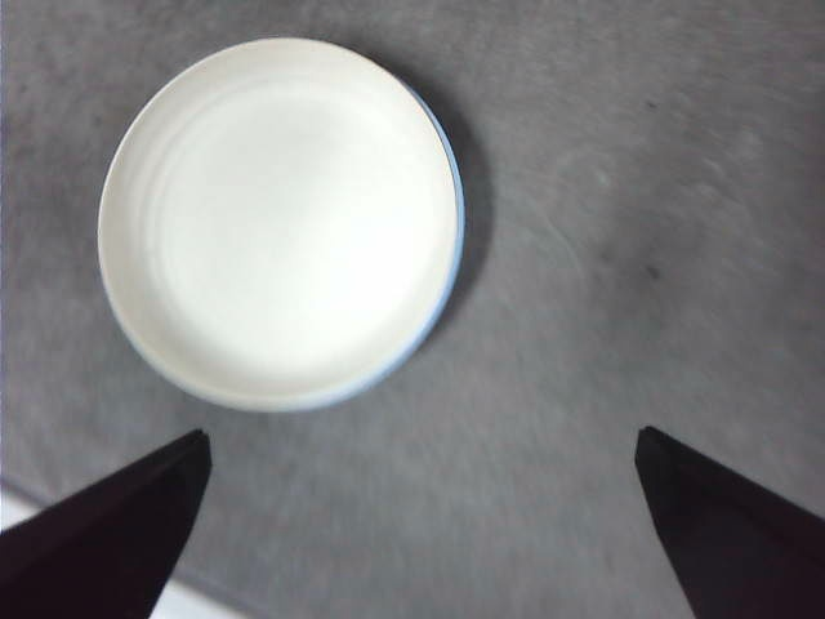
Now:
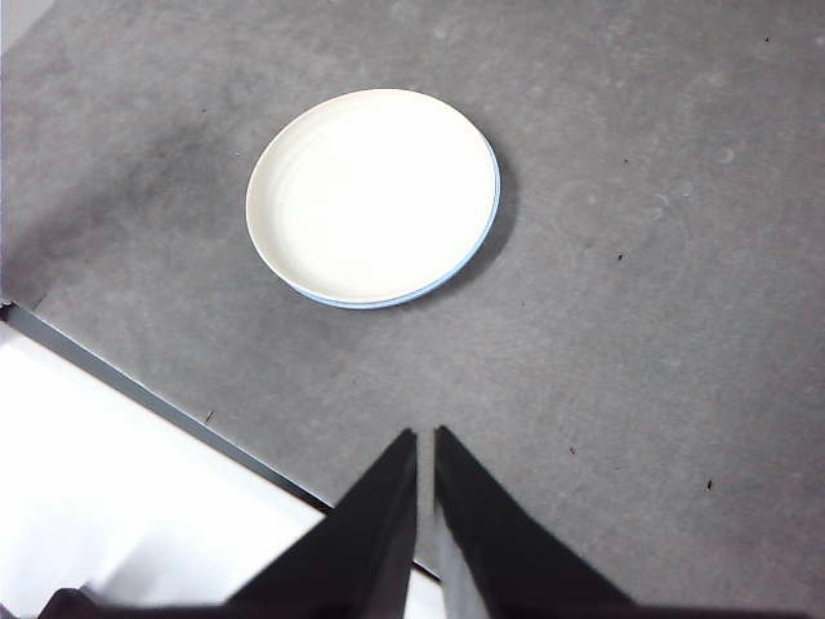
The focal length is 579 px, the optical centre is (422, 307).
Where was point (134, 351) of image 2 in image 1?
[36, 467]
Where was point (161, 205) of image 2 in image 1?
[9, 251]
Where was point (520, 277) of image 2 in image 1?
[512, 319]
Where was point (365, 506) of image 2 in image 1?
on the gripper
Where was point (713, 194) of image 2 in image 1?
[788, 149]
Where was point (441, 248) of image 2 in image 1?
[395, 288]
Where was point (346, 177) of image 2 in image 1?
[240, 186]
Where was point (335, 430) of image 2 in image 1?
[305, 557]
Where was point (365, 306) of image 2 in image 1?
[306, 398]
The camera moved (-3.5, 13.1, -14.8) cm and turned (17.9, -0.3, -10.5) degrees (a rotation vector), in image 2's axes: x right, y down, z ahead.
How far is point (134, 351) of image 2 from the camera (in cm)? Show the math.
Match in image 1: (36, 467)
Lens distortion: small
With the camera's turn undone = (36, 467) rotated by (-17.9, 0.3, 10.5) degrees = (-52, 597)
Shift in y = 597 − 351 = 246 px
Pixels from centre = 597 − 307 = 290 px
Depth = (focal length × move down − pixels from centre × move ahead) ÷ shift = (579 × 13.1 − 290 × (-14.8)) ÷ 246 = (7584.9 − (-4292)) ÷ 246 = 11876.9 ÷ 246 = 48.3 cm
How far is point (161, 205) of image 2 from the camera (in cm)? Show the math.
Match in image 1: (9, 251)
Lens distortion: small
With the camera's turn undone = (9, 251) rotated by (-17.9, 0.3, 10.5) degrees = (15, 358)
Shift in y = 358 − 205 = 153 px
Pixels from centre = 358 − 307 = 51 px
Depth = (focal length × move down − pixels from centre × move ahead) ÷ shift = (579 × 13.1 − 51 × (-14.8)) ÷ 153 = (7584.9 − (-754.8)) ÷ 153 = 8339.7 ÷ 153 = 54.5 cm
